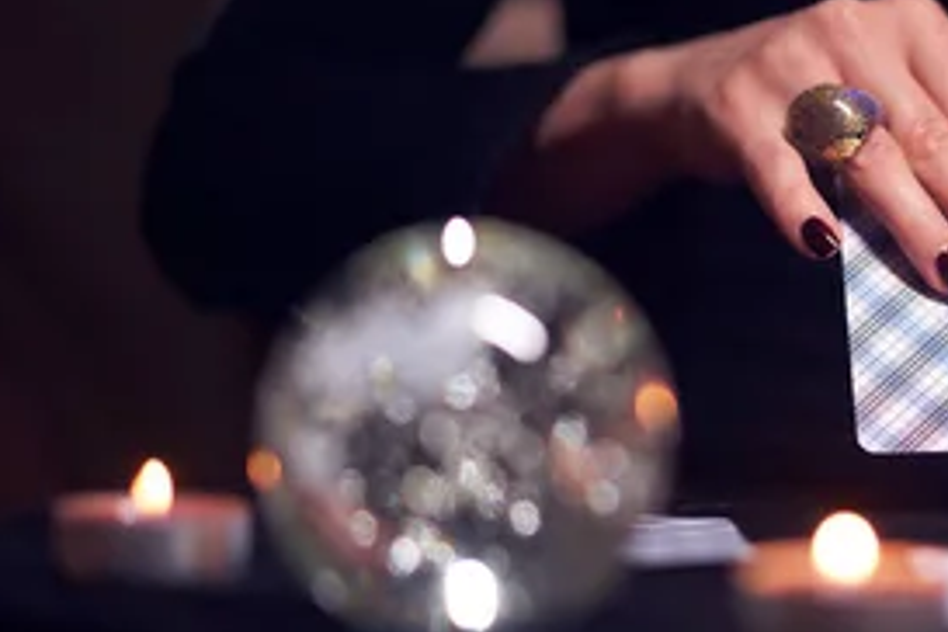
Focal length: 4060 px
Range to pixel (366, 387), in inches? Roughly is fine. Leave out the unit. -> 29
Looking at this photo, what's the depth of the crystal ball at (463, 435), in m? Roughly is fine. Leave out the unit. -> 0.73
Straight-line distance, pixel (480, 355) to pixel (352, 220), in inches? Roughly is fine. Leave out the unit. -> 14
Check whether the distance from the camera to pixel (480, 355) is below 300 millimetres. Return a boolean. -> False
